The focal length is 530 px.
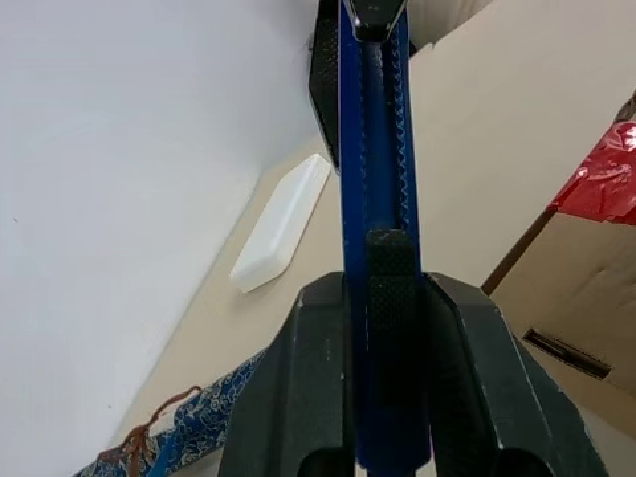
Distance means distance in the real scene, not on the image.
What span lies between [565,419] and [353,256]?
0.04 metres

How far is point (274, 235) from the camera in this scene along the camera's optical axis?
1.900 feet

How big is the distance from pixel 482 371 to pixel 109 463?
50.5cm

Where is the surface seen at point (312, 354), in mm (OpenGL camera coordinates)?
(-1, -15, -67)

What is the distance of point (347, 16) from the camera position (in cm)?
9.9

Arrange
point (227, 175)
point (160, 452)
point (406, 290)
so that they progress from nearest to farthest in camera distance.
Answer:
point (406, 290) < point (160, 452) < point (227, 175)

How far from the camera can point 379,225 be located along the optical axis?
0.311 feet

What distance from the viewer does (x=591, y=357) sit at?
155 mm

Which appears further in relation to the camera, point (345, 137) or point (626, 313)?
point (626, 313)

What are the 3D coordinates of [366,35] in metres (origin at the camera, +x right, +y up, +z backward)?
(0.009, 0.037, -0.097)

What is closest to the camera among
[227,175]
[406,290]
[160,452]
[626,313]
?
[406,290]

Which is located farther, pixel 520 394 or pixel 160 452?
pixel 160 452

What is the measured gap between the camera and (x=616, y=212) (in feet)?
0.61

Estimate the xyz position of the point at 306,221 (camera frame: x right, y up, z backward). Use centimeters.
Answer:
(-1.3, 1.9, -60.4)

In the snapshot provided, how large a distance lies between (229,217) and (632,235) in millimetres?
684

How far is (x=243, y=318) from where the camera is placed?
0.57 metres

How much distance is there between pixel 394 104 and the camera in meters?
0.10

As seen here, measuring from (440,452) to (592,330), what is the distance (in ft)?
0.36

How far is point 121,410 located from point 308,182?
355mm

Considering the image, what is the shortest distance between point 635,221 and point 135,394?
61.2 cm

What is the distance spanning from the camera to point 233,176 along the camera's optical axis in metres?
0.84

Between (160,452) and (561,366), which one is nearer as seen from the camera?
(561,366)

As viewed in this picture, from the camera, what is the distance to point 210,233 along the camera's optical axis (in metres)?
0.79
